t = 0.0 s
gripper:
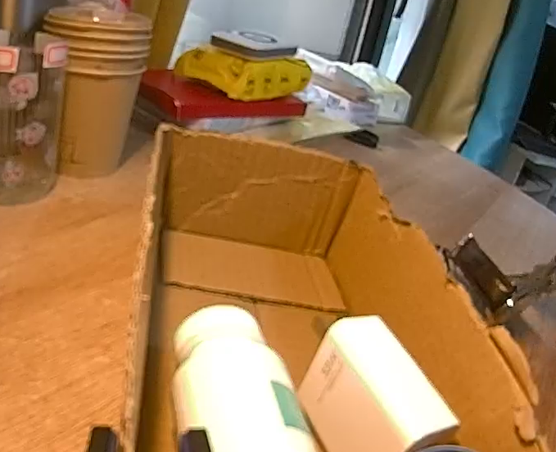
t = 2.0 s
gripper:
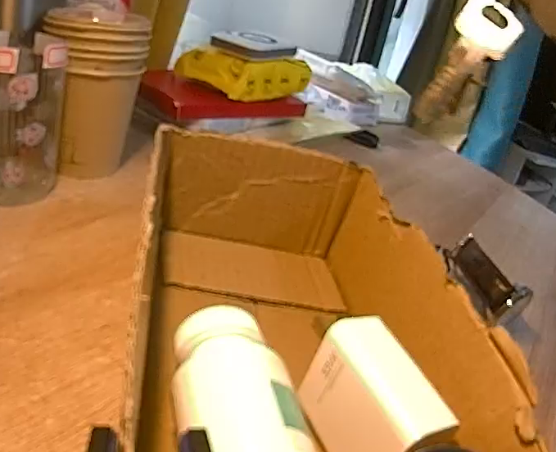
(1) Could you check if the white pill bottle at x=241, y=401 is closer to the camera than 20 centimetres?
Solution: yep
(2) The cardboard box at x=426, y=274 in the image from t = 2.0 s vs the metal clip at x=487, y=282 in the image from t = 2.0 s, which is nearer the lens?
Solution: the cardboard box
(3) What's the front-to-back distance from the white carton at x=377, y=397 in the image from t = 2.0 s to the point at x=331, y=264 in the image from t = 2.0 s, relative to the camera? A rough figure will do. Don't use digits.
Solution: fifteen centimetres
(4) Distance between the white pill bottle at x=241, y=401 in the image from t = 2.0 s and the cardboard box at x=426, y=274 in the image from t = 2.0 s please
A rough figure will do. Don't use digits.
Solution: twelve centimetres
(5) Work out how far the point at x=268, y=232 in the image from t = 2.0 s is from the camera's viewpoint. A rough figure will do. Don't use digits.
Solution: thirty-one centimetres
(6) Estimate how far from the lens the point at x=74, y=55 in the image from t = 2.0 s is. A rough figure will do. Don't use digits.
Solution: twenty-nine centimetres
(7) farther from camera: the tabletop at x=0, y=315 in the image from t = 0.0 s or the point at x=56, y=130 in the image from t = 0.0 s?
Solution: the point at x=56, y=130 in the image from t = 0.0 s
